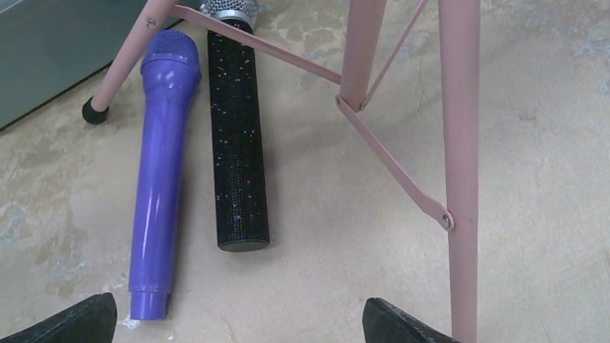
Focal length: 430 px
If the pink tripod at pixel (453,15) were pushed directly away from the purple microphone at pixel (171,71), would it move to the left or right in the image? Right
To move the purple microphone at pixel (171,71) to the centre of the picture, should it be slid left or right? Right
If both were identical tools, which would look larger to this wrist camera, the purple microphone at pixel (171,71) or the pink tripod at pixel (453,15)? The pink tripod
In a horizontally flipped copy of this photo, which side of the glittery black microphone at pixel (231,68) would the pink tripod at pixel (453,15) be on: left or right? Left
